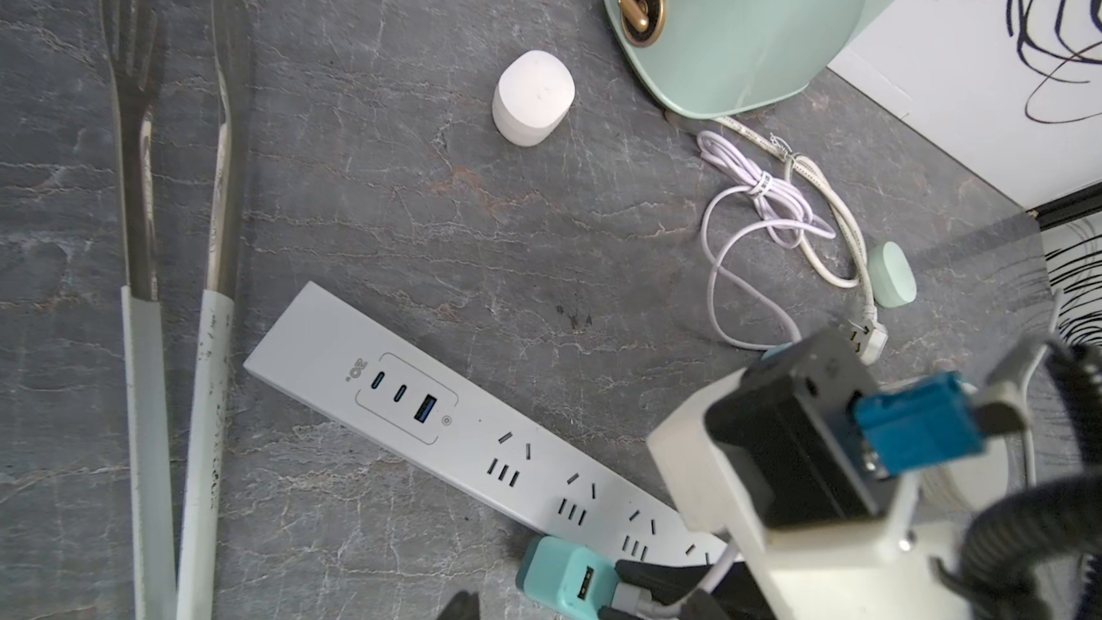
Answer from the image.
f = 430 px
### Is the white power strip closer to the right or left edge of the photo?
left

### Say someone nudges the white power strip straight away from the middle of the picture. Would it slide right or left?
left

